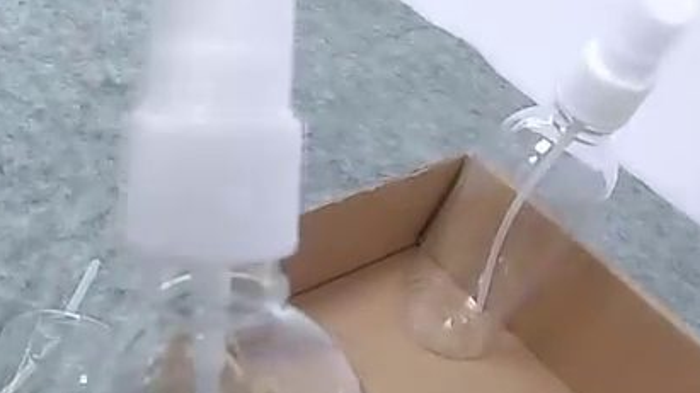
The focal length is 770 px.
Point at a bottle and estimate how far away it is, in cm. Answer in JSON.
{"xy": [607, 89], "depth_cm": 22.0}
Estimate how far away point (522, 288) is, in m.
0.282
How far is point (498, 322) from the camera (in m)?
0.293
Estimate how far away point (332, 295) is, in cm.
29.0
